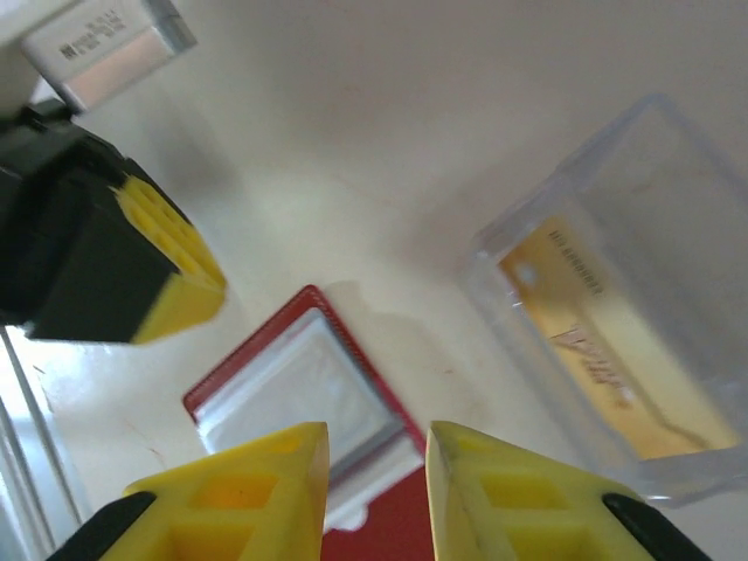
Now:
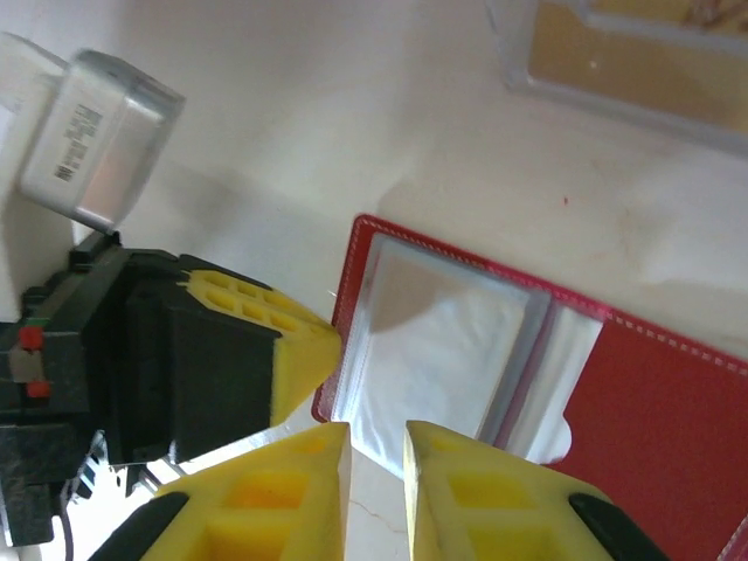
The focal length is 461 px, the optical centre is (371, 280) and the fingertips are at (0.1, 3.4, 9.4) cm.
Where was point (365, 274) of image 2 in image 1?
[289, 329]
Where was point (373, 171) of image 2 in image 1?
[338, 260]
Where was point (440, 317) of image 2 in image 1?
[324, 394]
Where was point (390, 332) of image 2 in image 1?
[283, 382]
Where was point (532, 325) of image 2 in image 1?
[381, 437]
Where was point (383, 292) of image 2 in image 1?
[295, 352]
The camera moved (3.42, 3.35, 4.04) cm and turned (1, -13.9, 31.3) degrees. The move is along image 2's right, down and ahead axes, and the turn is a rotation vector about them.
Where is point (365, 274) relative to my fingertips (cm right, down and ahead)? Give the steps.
In image 1: (289, 329)
Lens distortion: small
Without the rotation = (289, 329) rotated by (-1, 13.9, -31.3) degrees = (436, 342)
Shift in x = 436 − 365 = 71 px
Pixels from centre = 436 − 371 = 65 px
Depth = (focal length × move right − pixels from centre × move ahead) ÷ shift = (461 × 3.42 − 65 × 4.04) ÷ 71 = (1576.62 − 262.6) ÷ 71 = 1314.02 ÷ 71 = 18.5 cm
Right of the camera = (x − centre x) × depth ÷ focal length = (365 − 371) × 18.5 ÷ 461 = -0.2 cm
Down from the camera = (y − centre y) × depth ÷ focal length = (274 − 280) × 18.5 ÷ 461 = -0.2 cm
From the fingertips = (right, down, depth) − fingertips = (-0.2, -0.2, 18.5) − (0.1, 3.4, 9.4) = (-0.3, -3.6, 9.1) cm
If I closed now, would that point be between the fingertips? no
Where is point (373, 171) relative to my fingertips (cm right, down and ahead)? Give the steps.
In image 1: (338, 260)
Lens distortion: small
Without the rotation = (338, 260) rotated by (-1, 13.9, -31.3) degrees = (442, 258)
Shift in y = 258 − 171 = 87 px
Pixels from centre = 258 − 280 = -22 px
Depth = (focal length × move down − pixels from centre × move ahead) ÷ shift = (461 × 3.35 − (-22) × 4.04) ÷ 87 = (1544.35 − (-88.88)) ÷ 87 = 1633.23 ÷ 87 = 18.8 cm
Right of the camera = (x − centre x) × depth ÷ focal length = (373 − 371) × 18.8 ÷ 461 = 0.1 cm
Down from the camera = (y − centre y) × depth ÷ focal length = (171 − 280) × 18.8 ÷ 461 = -4.4 cm
From the fingertips = (right, down, depth) − fingertips = (0.1, -4.4, 18.8) − (0.1, 3.4, 9.4) = (0.0, -7.8, 9.4) cm
If I closed now, would that point be between the fingertips? no
